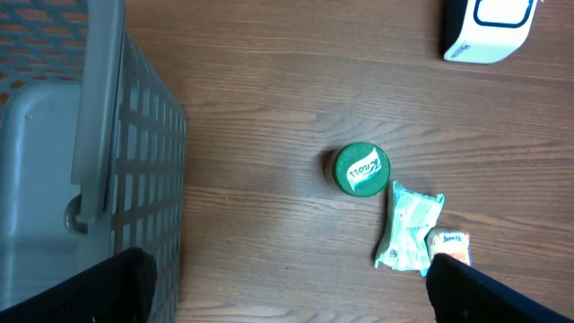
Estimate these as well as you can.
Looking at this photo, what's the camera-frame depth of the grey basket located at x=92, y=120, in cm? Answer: about 14.8 cm
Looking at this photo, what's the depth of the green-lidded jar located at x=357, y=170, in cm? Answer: about 33.5 cm
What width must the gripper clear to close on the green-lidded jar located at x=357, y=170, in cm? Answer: about 6.7 cm
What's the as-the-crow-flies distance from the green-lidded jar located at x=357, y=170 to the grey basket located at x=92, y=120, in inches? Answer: about 10.3 in
